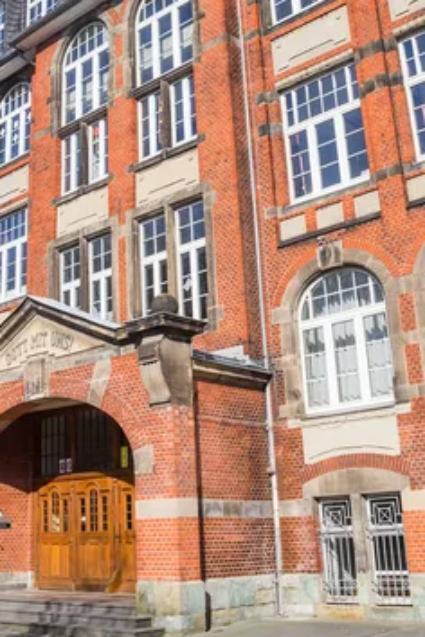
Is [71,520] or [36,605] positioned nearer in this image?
[36,605]

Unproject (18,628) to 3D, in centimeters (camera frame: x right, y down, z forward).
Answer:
(-310, 493, 1440)

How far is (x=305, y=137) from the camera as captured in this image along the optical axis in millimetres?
16427

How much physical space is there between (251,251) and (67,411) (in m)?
5.23

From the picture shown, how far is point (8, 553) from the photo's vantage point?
1792cm

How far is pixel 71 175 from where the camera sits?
2026 cm

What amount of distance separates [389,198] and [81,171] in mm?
7939

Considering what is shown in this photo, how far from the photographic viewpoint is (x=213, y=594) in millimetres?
13571

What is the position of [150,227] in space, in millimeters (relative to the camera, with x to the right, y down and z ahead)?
(-1290, -1891, 18125)

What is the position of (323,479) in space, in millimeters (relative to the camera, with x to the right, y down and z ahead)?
(1807, 2622, 14853)

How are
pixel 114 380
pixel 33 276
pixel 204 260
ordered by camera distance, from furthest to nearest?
pixel 33 276 → pixel 204 260 → pixel 114 380

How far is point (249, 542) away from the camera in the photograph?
47.7 ft

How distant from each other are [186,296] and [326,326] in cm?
302

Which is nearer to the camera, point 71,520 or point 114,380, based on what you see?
point 114,380

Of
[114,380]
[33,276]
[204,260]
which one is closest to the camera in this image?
[114,380]

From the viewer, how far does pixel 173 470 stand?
43.3ft

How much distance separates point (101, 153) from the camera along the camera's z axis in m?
19.7

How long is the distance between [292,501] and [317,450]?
0.96m

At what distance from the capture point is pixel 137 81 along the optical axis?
18961mm

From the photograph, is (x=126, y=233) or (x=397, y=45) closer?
(x=397, y=45)

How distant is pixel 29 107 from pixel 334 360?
38.1 feet

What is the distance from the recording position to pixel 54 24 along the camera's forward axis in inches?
821

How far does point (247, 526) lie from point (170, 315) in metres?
3.76
